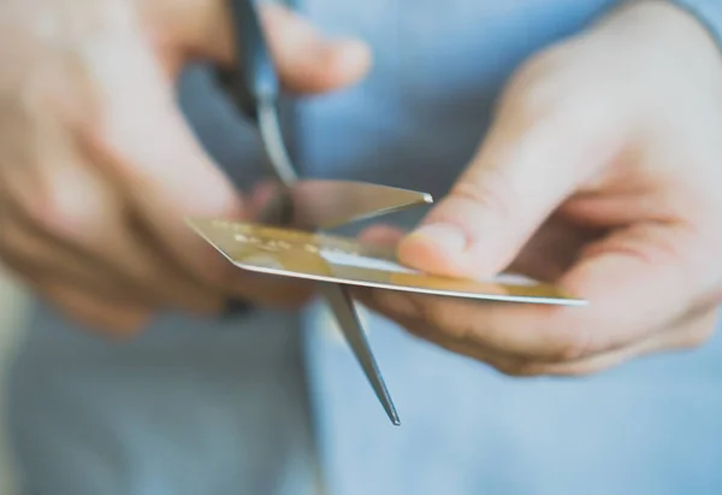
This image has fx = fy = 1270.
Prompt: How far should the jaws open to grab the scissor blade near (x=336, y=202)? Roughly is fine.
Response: 1 centimeter.

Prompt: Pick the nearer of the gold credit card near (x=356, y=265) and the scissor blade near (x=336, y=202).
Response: The gold credit card.

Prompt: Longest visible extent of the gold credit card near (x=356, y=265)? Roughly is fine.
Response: 8 centimeters.

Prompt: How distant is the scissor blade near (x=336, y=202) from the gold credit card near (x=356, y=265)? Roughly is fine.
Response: 5 centimeters.

